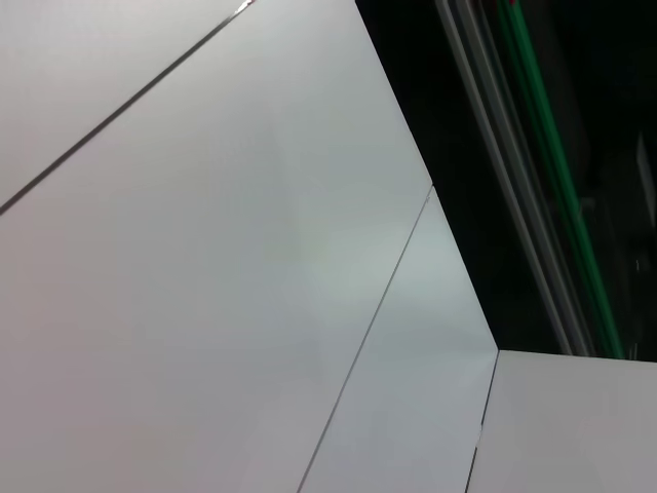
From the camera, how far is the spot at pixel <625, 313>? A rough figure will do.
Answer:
264 cm.
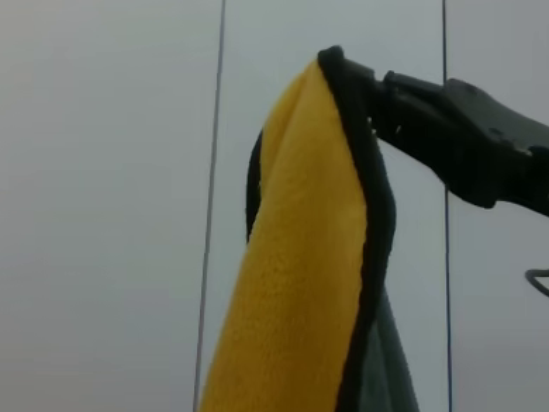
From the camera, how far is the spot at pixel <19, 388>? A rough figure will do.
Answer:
54 cm.
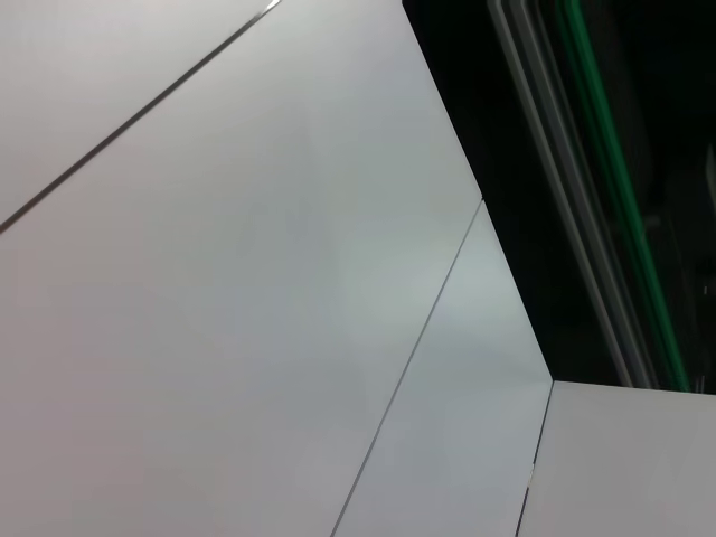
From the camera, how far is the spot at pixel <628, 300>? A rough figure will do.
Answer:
244 cm.
